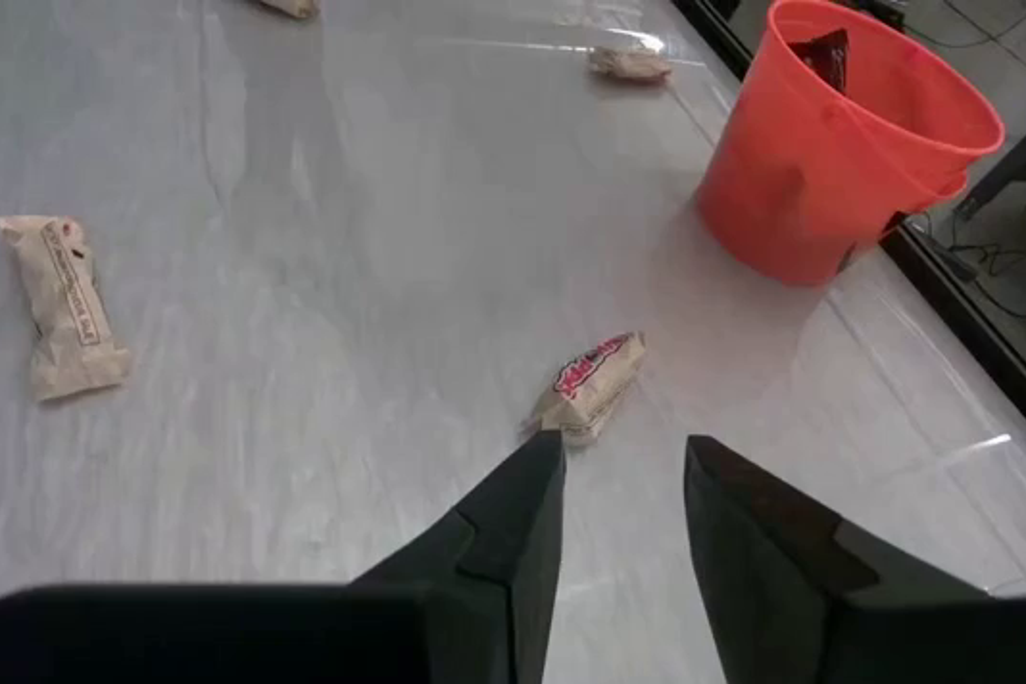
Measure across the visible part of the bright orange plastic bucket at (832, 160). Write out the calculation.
True size ≈ 12.2 cm
Edges: (733, 112), (949, 197)
Apparent size = √((949 − 733)² + (197 − 112)²) = 232 px
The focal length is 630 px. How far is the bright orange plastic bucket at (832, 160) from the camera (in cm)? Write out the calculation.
Depth = focal length × true size / apparent size = 630 × 12.2 / 232 = 33.1 cm
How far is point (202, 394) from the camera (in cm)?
22.7
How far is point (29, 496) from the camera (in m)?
0.190
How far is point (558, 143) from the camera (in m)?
0.398
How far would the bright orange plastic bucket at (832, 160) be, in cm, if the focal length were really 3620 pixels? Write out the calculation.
Depth = focal length × true size / apparent size = 3620 × 12.2 / 232 = 190.4 cm
